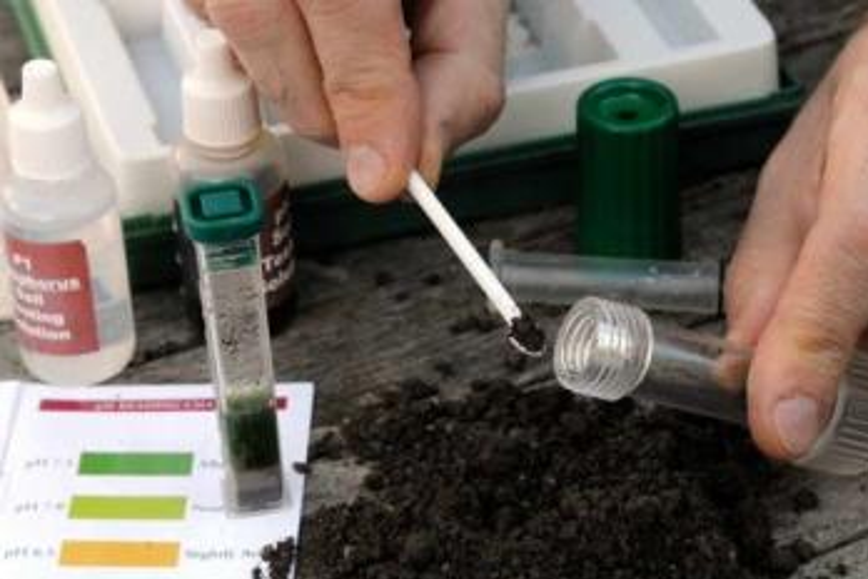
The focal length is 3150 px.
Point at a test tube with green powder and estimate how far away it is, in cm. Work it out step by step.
Location: (238, 338)
Edges: (218, 183), (258, 510)
Size in the image = sqrt((258 - 218)^2 + (510 - 183)^2) = 329 px
Real size: about 7.9 cm
Distance = focal length * real size / size in the image = 3150 * 7.9 / 329 = 75.6 cm
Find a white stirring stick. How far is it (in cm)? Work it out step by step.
Location: (480, 270)
Edges: (410, 175), (540, 355)
Size in the image = sqrt((540 - 410)^2 + (355 - 175)^2) = 222 px
Real size: about 5.3 cm
Distance = focal length * real size / size in the image = 3150 * 5.3 / 222 = 75.2 cm
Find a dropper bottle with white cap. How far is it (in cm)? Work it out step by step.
Location: (235, 158)
Edges: (203, 31), (273, 330)
Size in the image = sqrt((273 - 203)^2 + (330 - 31)^2) = 307 px
Real size: about 7.8 cm
Distance = focal length * real size / size in the image = 3150 * 7.8 / 307 = 80.0 cm
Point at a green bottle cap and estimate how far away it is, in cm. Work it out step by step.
Location: (629, 170)
Edges: (627, 78), (632, 255)
Size in the image = sqrt((632 - 627)^2 + (255 - 78)^2) = 177 px
Real size: about 4.8 cm
Distance = focal length * real size / size in the image = 3150 * 4.8 / 177 = 85.4 cm
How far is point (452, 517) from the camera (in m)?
0.765
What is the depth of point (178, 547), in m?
0.775
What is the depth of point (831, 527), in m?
0.780
